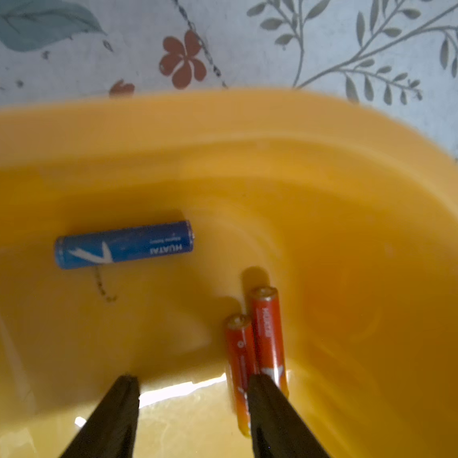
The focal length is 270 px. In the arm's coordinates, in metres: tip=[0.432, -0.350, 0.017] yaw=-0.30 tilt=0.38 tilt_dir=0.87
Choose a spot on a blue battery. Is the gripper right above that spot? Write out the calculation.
Blue battery: pixel (124, 244)
Spot straight below the gripper: (200, 385)
Offset right in the image ≈ -0.024 m
Offset up in the image ≈ 0.050 m
Image right, in the arm's axes = (cos(yaw), sin(yaw)) = (cos(-0.30), sin(-0.30)) = (0.955, -0.296)
Image up, in the arm's axes = (-sin(yaw), cos(yaw)) = (0.296, 0.955)
Move = offset right × image right + offset up × image up = -0.024 × (0.955, -0.296) + 0.050 × (0.296, 0.955) = (-0.008, 0.055) m
Target = tip + move = (0.432, -0.350) + (-0.008, 0.055) = (0.424, -0.295) m
Length of the move = √((-0.008)² + 0.055²) = 0.056 m
Lined up (within 0.02 m)? 0.056 ≥ 0.02, so no
